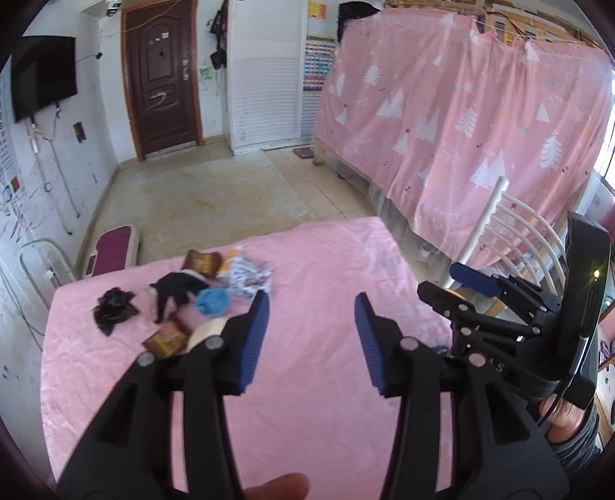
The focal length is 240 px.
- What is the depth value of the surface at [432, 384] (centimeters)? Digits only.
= 5.4
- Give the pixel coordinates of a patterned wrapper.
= [250, 279]
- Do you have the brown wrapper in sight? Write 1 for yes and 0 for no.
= 1
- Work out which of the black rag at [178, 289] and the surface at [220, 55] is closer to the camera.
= black rag at [178, 289]
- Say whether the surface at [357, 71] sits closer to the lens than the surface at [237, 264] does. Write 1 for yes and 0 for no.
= 0
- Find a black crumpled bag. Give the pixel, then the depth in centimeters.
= [114, 309], 20.0 centimeters
